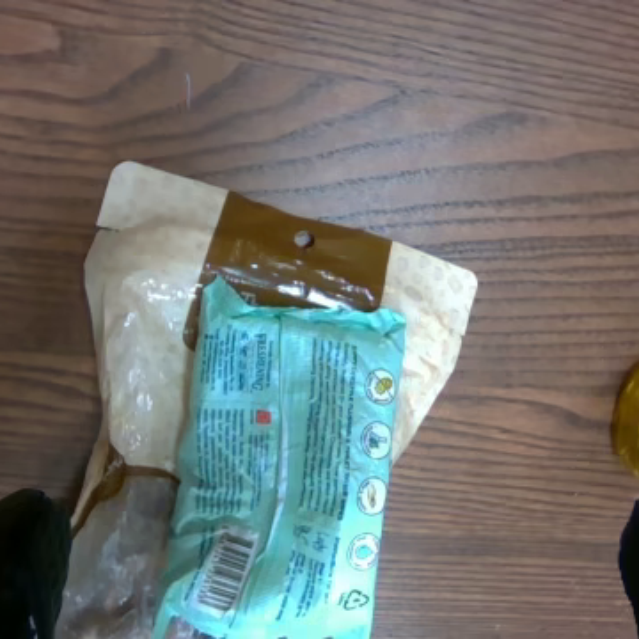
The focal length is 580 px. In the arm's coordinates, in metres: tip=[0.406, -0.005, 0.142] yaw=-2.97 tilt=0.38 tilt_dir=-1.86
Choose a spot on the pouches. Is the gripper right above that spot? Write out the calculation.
Pouches: at (283, 442)
Going straight down, the gripper lands at: (279, 381)
Error right in the image ≈ 0.001 m
Error up in the image ≈ -0.022 m
Image right, in the arm's axes = (cos(yaw), sin(yaw)) = (cos(-2.97), sin(-2.97)) = (-0.985, -0.171)
Image up, in the arm's axes = (-sin(yaw), cos(yaw)) = (0.171, -0.985)
Move = error right * image right + error up * image up = 0.001 * (-0.985, -0.171) + (-0.022) * (0.171, -0.985) = (-0.005, 0.021) m
Target = tip + move = (0.406, -0.005) + (-0.005, 0.021) = (0.401, 0.016) m
Length of the move = sqrt((-0.005)^2 + 0.021^2) = 0.022 m
Lined up (within 0.02 m)? 0.022 >= 0.02, so no
